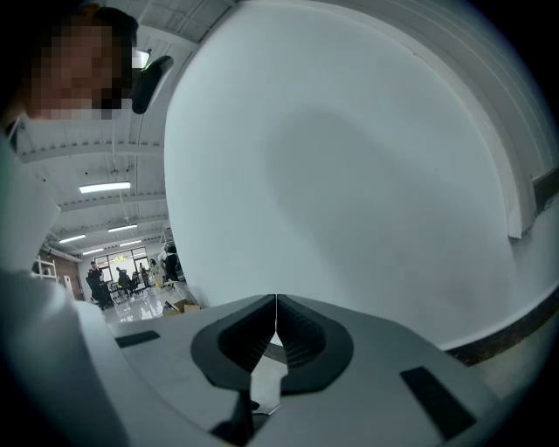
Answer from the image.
Estimate the camera's range to the spot at pixel (320, 162).
(A) 38.7 centimeters
(B) 18.3 centimeters
-> B
Please report the distance between the lens and the spot at pixel (334, 142).
(A) 32.4 centimeters
(B) 16.6 centimeters
-> B
What's the depth of the spot at pixel (242, 202) in this frame?
(A) 11.3 centimeters
(B) 47.0 centimeters
(C) 29.2 centimeters
(D) 18.2 centimeters
-> C
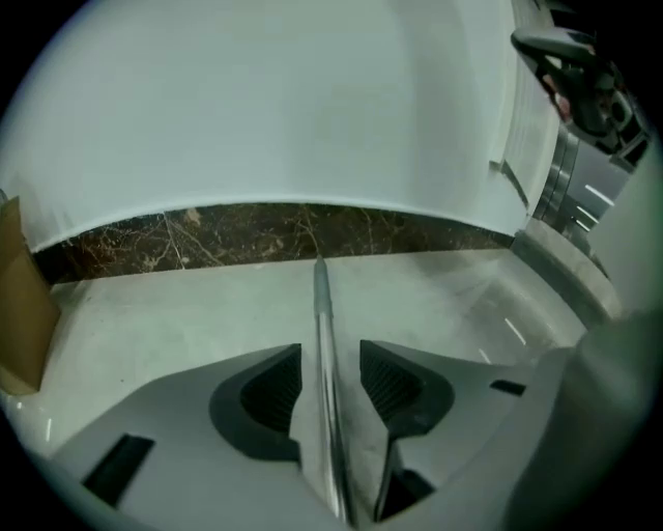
Estimate the camera's range to the spot at pixel (291, 136).
(A) 5.0 centimeters
(B) 13.9 centimeters
(C) 9.9 centimeters
(D) 7.0 centimeters
-> B
Please report the distance between the lens and the spot at pixel (465, 291).
(A) 23.6 centimeters
(B) 12.8 centimeters
-> A
What's the depth of the spot at pixel (390, 127) in this frame?
(A) 7.8 centimeters
(B) 11.2 centimeters
(C) 5.4 centimeters
(D) 16.3 centimeters
-> D
